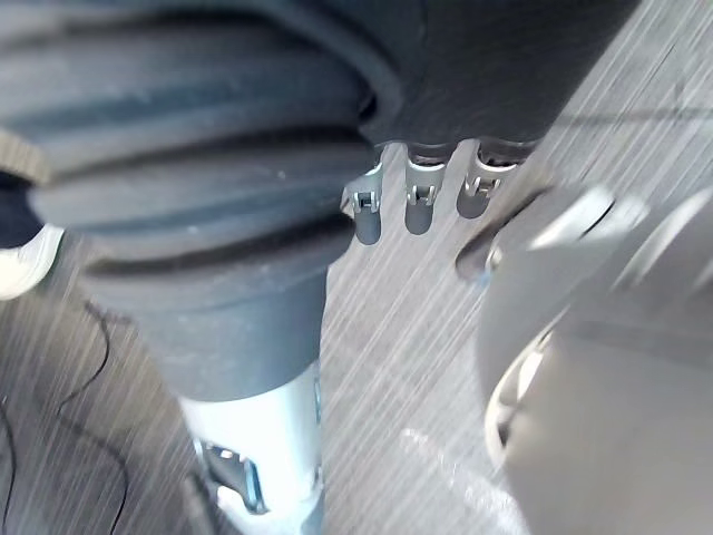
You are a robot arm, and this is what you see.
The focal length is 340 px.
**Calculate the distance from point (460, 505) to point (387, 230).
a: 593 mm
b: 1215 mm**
a: 593 mm

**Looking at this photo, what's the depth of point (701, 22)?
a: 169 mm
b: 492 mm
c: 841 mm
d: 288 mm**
b: 492 mm

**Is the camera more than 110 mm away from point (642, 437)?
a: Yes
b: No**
a: Yes

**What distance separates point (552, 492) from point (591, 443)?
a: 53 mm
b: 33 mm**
b: 33 mm

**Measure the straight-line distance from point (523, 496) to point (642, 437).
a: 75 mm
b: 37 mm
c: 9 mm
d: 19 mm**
a: 75 mm

